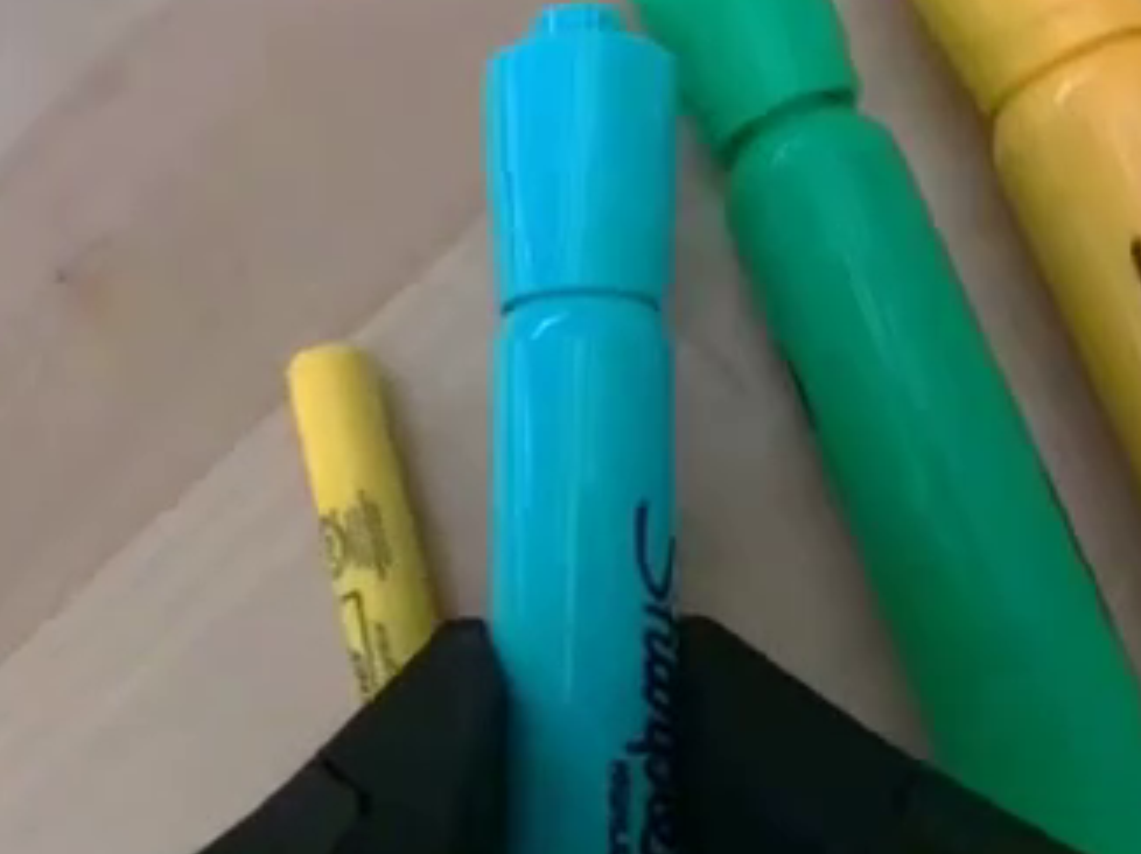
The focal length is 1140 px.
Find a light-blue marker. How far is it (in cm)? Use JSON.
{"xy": [579, 467], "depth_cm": 8.9}
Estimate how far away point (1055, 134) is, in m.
0.099
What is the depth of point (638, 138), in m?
0.096
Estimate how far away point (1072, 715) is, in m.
0.094
